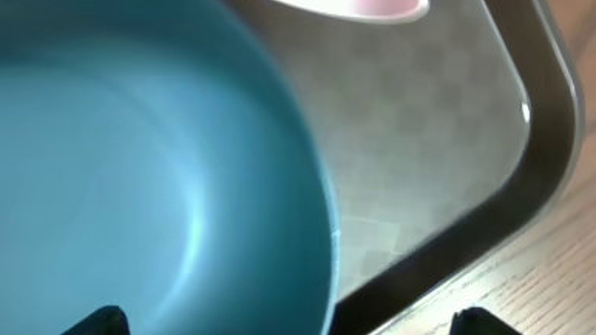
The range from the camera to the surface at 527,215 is 211mm.
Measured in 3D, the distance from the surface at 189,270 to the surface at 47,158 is 67mm.
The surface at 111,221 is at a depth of 186mm.
